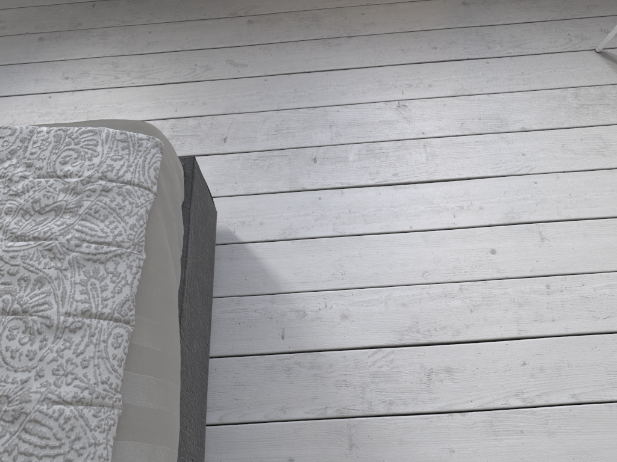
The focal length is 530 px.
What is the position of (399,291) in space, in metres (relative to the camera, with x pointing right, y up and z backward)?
(0.26, -0.17, -1.49)

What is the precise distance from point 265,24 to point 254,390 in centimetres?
142

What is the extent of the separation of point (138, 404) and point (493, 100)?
1.50 metres

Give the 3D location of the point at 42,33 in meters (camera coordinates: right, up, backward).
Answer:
(-1.08, 0.79, -2.16)

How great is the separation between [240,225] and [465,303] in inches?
27.5

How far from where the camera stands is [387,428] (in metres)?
1.32

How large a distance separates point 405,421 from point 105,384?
0.77 m

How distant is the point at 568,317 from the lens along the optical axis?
142 cm

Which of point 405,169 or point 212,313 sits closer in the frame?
point 212,313

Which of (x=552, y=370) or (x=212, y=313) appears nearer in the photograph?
(x=552, y=370)

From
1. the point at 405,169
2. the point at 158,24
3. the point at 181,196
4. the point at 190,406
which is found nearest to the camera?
the point at 190,406

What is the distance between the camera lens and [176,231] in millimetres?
1196

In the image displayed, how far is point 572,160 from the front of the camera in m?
1.68

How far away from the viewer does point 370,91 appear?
1.88 meters

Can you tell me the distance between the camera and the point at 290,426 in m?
1.33

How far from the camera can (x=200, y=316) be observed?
1.33 metres

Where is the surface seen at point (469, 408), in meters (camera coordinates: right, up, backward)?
(0.40, -0.45, -1.33)

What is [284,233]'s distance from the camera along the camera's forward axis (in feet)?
5.30

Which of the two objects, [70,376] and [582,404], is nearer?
[70,376]

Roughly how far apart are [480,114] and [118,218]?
128 cm

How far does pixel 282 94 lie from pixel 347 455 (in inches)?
47.8

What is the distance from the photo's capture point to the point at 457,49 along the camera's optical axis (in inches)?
77.1

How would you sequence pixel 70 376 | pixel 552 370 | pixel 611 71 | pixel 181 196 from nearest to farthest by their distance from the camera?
pixel 70 376 → pixel 181 196 → pixel 552 370 → pixel 611 71
